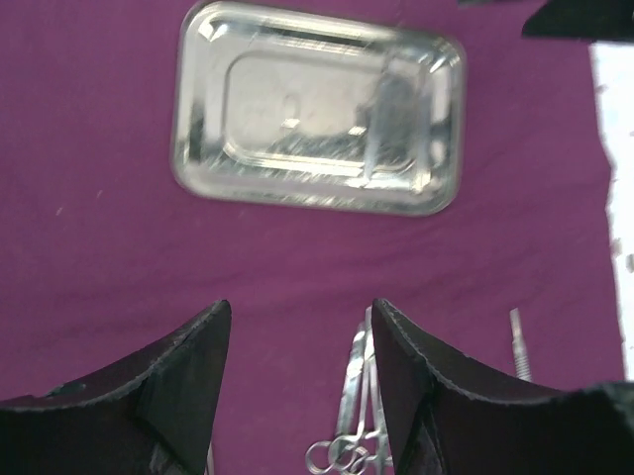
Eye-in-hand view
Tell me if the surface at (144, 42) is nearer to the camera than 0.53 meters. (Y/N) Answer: Y
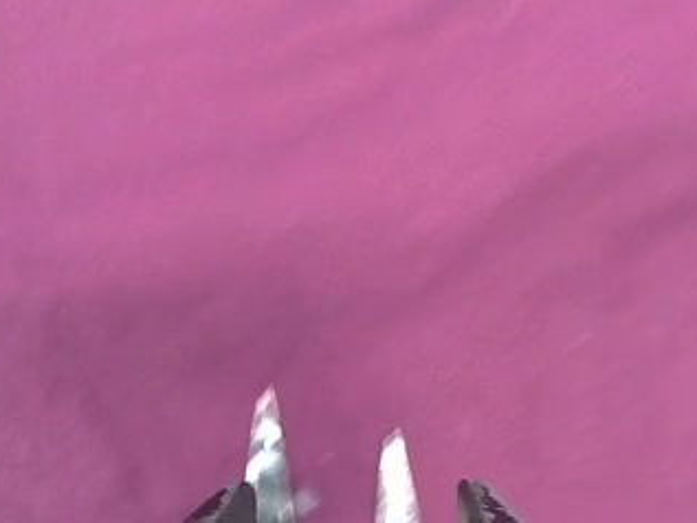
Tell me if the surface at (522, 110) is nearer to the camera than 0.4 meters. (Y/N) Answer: Y
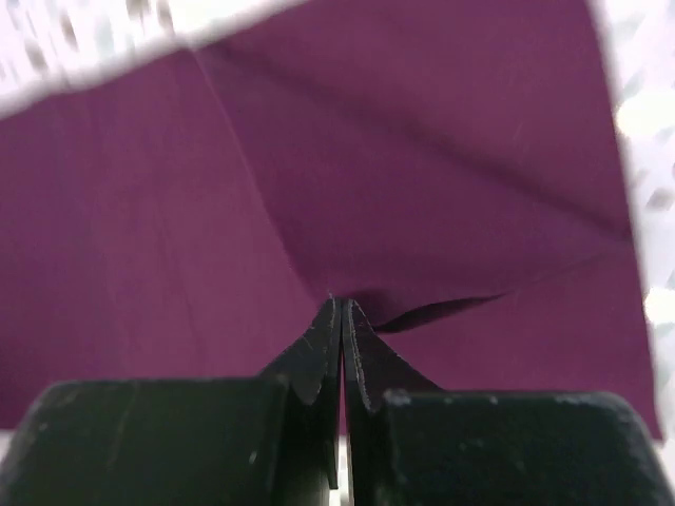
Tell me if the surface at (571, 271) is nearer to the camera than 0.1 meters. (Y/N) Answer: N
